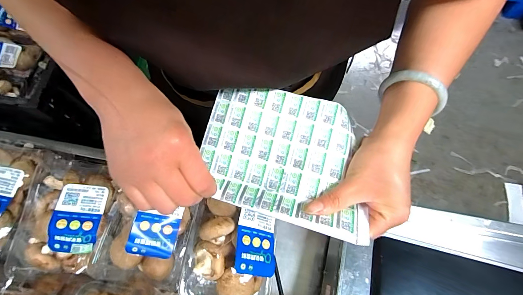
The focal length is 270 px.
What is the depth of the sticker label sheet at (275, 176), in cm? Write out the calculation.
Endpoints: (200, 150), (352, 150)
True span ~ 16.7 cm
Apparent span = 352 - 200 = 152 px
Distance = focal length * true span / apparent span = 270 * 16.7 / 152 = 29.7 cm
